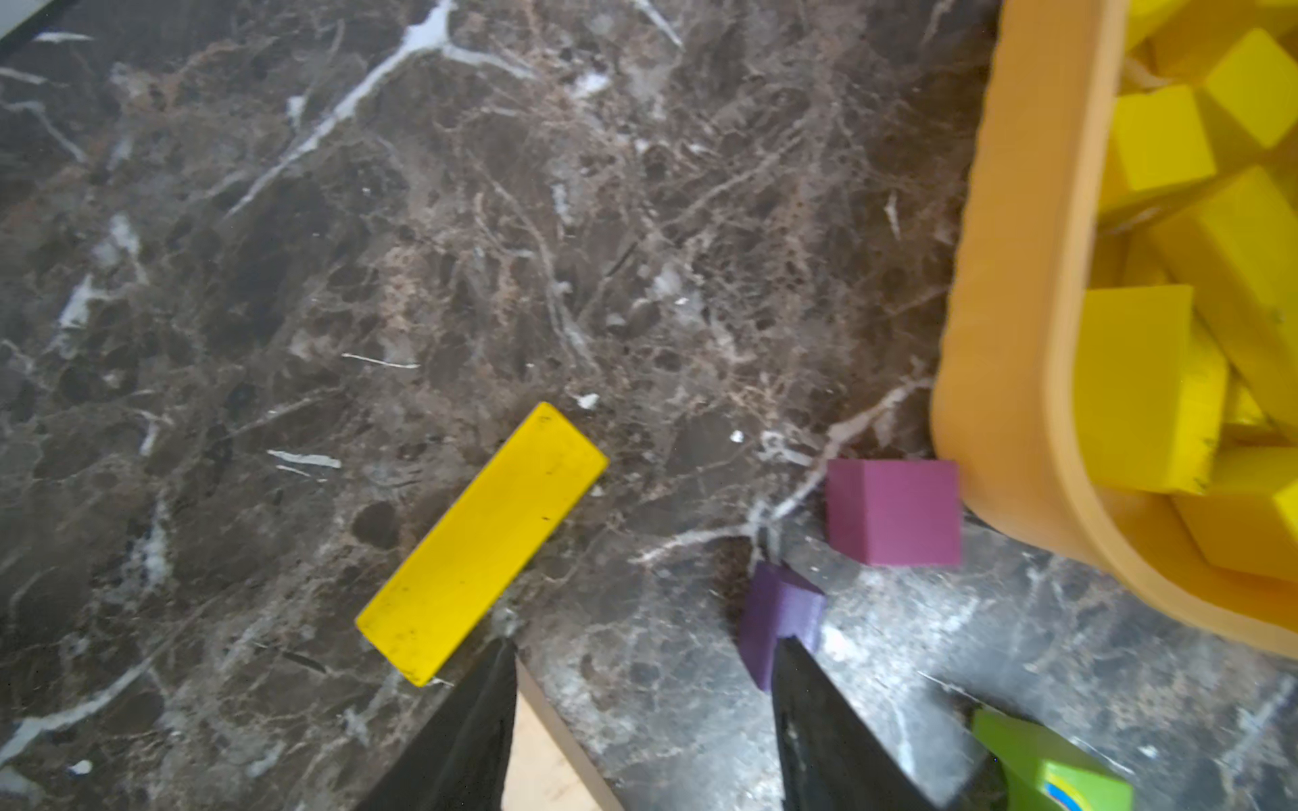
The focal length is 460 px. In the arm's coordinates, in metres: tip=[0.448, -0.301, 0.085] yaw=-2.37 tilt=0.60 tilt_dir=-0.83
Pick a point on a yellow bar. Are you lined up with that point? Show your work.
Yellow bar: at (426, 609)
Spot straight below the gripper: (640, 580)
Error right in the image ≈ -0.069 m
Error up in the image ≈ -0.005 m
Image right, in the arm's axes = (cos(yaw), sin(yaw)) = (cos(-2.37), sin(-2.37)) = (-0.717, -0.697)
Image up, in the arm's axes = (-sin(yaw), cos(yaw)) = (0.697, -0.717)
Move = error right × image right + error up × image up = -0.069 × (-0.717, -0.697) + (-0.005) × (0.697, -0.717) = (0.046, 0.052) m
New position = tip + move = (0.448, -0.301) + (0.046, 0.052) = (0.494, -0.249) m
Distance to move = √(0.046² + 0.052²) = 0.069 m
Lined up (within 0.02 m)? 0.069 ≥ 0.02, so no
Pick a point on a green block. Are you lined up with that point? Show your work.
Green block: at (1056, 778)
Spot straight below the gripper: (640, 580)
Error right in the image ≈ 0.122 m
Error up in the image ≈ -0.049 m
Image right, in the arm's axes = (cos(yaw), sin(yaw)) = (cos(-2.37), sin(-2.37)) = (-0.717, -0.697)
Image up, in the arm's axes = (-sin(yaw), cos(yaw)) = (0.697, -0.717)
Move = error right × image right + error up × image up = 0.122 × (-0.717, -0.697) + (-0.049) × (0.697, -0.717) = (-0.122, -0.050) m
New position = tip + move = (0.448, -0.301) + (-0.122, -0.050) = (0.326, -0.351) m
Distance to move = √((-0.122)² + (-0.050)²) = 0.132 m
Lined up (within 0.02 m)? 0.132 ≥ 0.02, so no
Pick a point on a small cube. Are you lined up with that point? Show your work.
Small cube: at (894, 508)
Spot straight below the gripper: (640, 580)
Error right in the image ≈ 0.077 m
Error up in the image ≈ 0.026 m
Image right, in the arm's axes = (cos(yaw), sin(yaw)) = (cos(-2.37), sin(-2.37)) = (-0.717, -0.697)
Image up, in the arm's axes = (-sin(yaw), cos(yaw)) = (0.697, -0.717)
Move = error right × image right + error up × image up = 0.077 × (-0.717, -0.697) + 0.026 × (0.697, -0.717) = (-0.037, -0.072) m
New position = tip + move = (0.448, -0.301) + (-0.037, -0.072) = (0.411, -0.373) m
Distance to move = √((-0.037)² + (-0.072)²) = 0.081 m
Lined up (within 0.02 m)? 0.081 ≥ 0.02, so no
